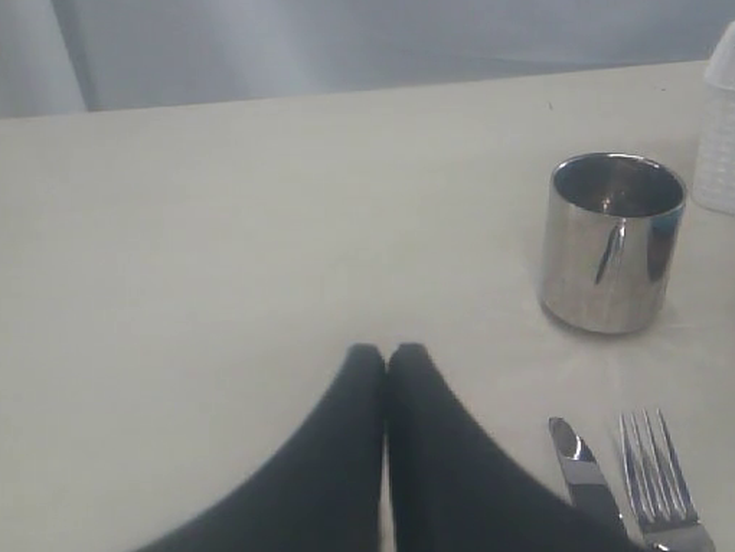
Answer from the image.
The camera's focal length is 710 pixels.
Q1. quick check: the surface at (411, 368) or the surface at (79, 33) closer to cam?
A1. surface at (411, 368)

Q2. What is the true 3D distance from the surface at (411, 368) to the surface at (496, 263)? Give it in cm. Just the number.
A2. 35.4

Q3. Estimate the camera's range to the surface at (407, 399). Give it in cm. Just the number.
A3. 9.5

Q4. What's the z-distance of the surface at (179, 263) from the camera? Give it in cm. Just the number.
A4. 47.7

